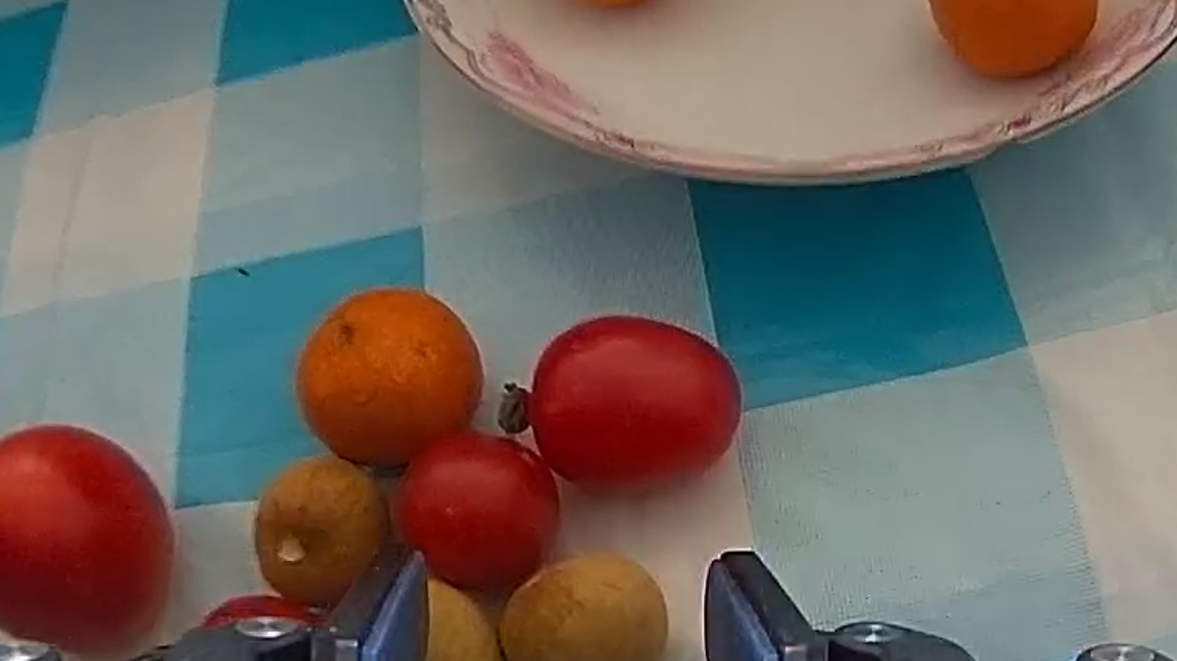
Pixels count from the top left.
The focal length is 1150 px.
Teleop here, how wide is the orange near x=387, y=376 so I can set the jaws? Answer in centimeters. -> 3.4cm
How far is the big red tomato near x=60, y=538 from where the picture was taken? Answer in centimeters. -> 18.5cm
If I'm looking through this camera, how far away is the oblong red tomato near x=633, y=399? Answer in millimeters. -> 186mm
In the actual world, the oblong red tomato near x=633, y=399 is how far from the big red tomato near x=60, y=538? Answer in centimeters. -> 10.2cm
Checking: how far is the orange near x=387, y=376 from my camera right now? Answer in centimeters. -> 19.5cm
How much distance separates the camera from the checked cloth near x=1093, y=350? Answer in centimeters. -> 19.0cm
